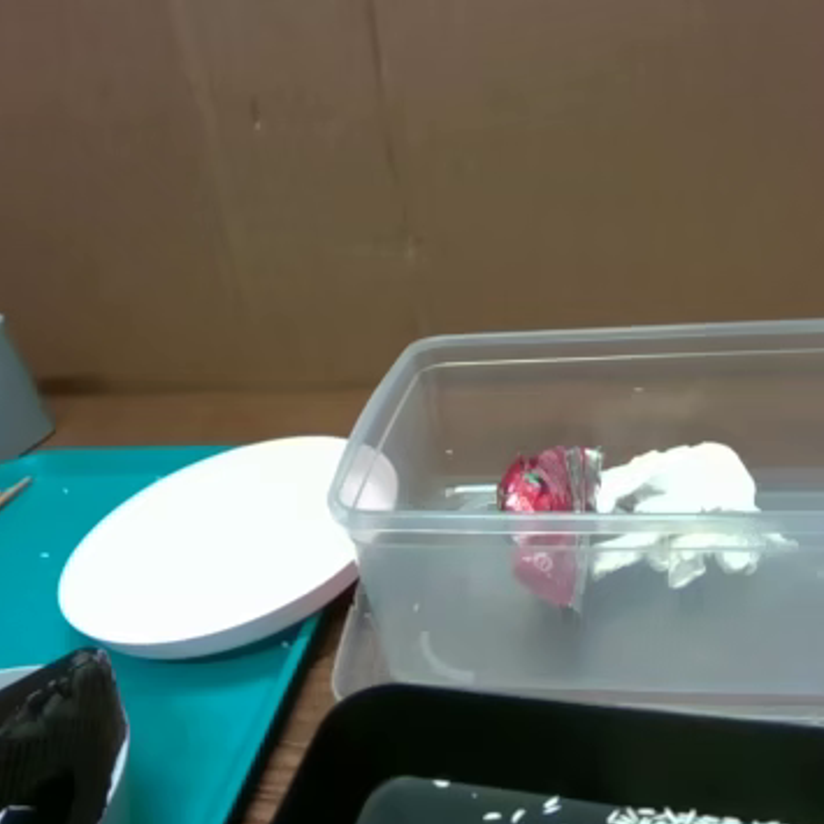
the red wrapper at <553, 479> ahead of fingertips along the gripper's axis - 28.5 cm
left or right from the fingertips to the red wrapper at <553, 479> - right
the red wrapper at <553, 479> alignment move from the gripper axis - right: 4.0 cm / down: 13.0 cm
